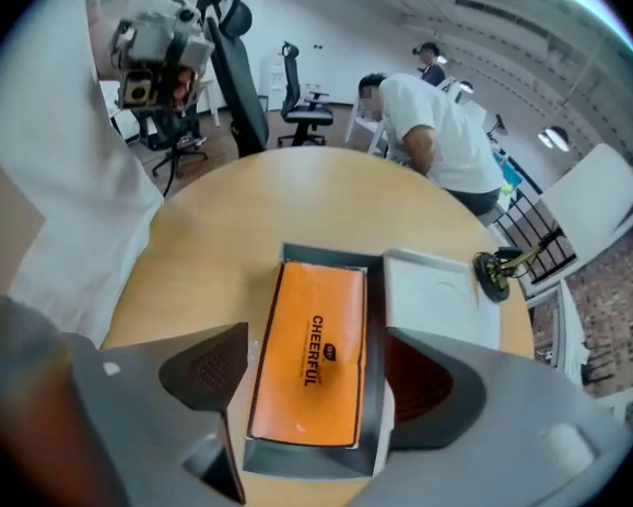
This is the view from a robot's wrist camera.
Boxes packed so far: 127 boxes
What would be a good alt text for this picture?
A gripper reaches toward an orange box on a wooden table in a bright room.
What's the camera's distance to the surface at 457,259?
around 32.8 cm
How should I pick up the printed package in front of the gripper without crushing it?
Grip its sides gently and lift slowly.
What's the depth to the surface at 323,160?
around 47.2 cm
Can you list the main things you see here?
Gripper jaws, orange box, grey tray, round-edged table, office chairs, people, lamps.
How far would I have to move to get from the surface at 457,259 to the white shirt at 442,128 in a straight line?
around 47.5 cm
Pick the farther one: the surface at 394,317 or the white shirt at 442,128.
the white shirt at 442,128
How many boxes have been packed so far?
127 boxes
